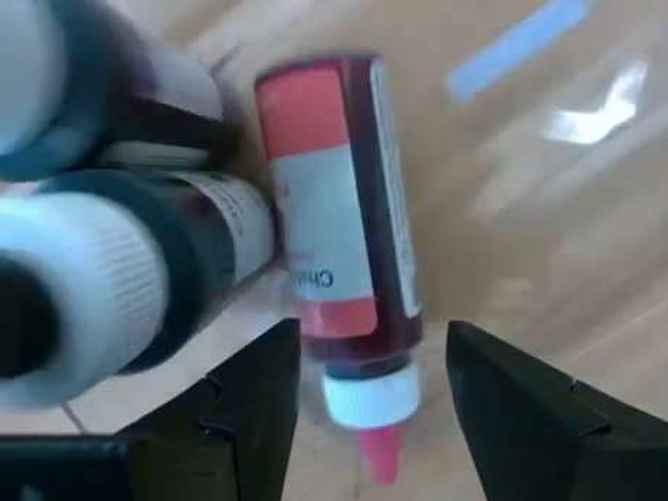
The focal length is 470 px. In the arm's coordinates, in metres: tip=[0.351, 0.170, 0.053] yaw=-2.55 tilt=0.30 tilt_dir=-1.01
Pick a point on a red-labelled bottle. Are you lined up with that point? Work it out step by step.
Red-labelled bottle: at (344, 229)
Where the gripper would land: (381, 340)
Offset right in the picture ≈ -0.009 m
Offset up in the picture ≈ 0.026 m
Picture right, in the arm's axes = (cos(yaw), sin(yaw)) = (cos(-2.55), sin(-2.55)) = (-0.830, -0.558)
Picture up, in the arm's axes = (-sin(yaw), cos(yaw)) = (0.558, -0.830)
Move = offset right × picture right + offset up × picture up = -0.009 × (-0.830, -0.558) + 0.026 × (0.558, -0.830) = (0.022, -0.017) m
New position = tip + move = (0.351, 0.170) + (0.022, -0.017) = (0.373, 0.153) m
Distance to move = √(0.022² + (-0.017)²) = 0.028 m
Lined up (within 0.02 m)? 0.028 ≥ 0.02, so no
